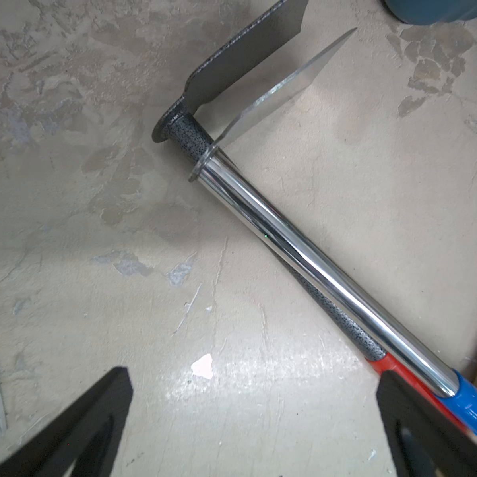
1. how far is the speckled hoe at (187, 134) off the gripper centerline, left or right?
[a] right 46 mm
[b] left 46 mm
b
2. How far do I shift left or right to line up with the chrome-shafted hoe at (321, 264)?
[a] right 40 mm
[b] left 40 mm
a
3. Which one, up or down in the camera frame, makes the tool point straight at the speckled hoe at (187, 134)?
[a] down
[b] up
b
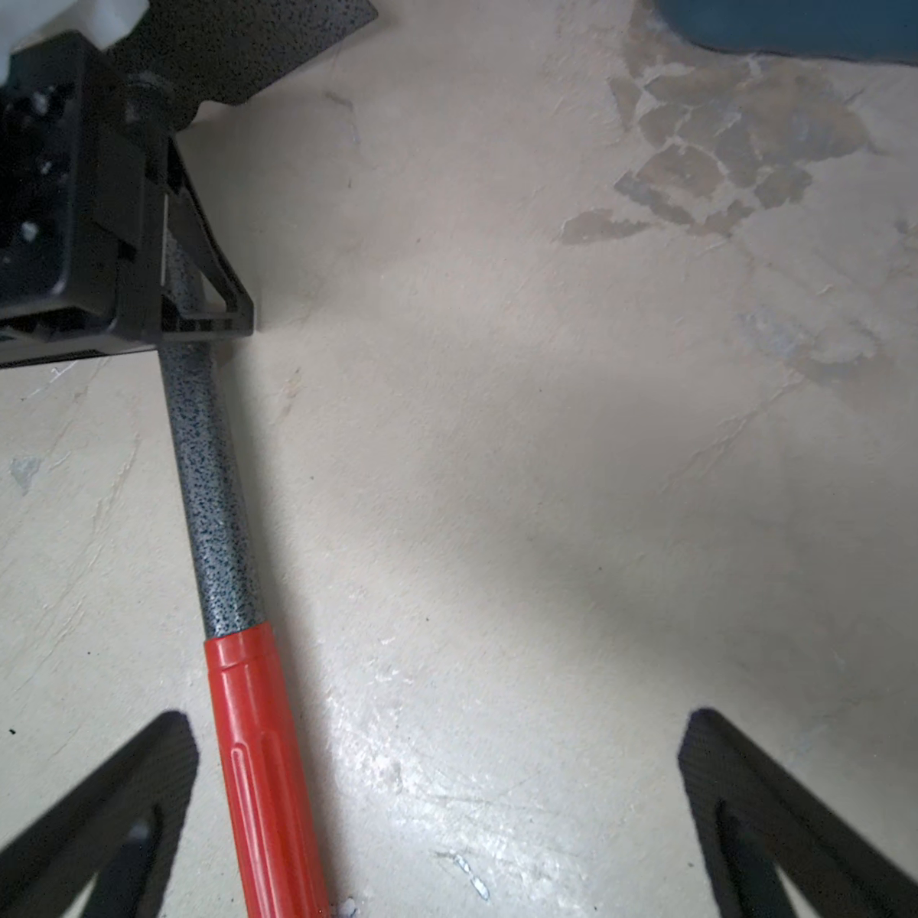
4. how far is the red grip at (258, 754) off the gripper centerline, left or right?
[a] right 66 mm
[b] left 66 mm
b
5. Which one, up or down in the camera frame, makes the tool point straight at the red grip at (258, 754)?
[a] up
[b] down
b
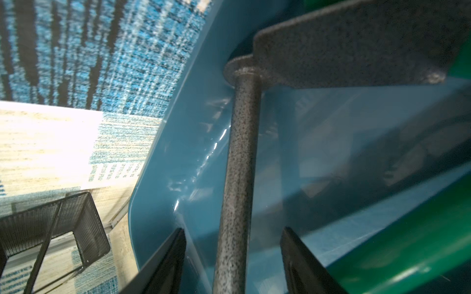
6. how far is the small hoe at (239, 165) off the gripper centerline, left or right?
right 4 mm
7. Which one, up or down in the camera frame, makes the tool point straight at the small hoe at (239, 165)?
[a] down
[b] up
b
